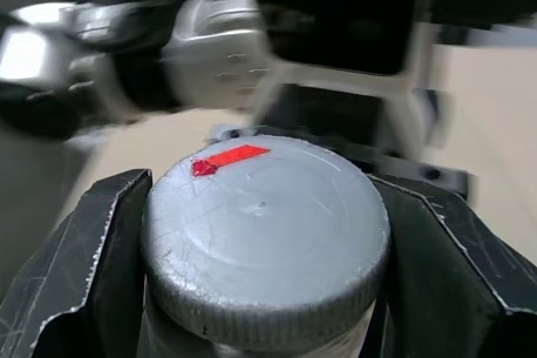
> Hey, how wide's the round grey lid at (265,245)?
around 4.2 centimetres
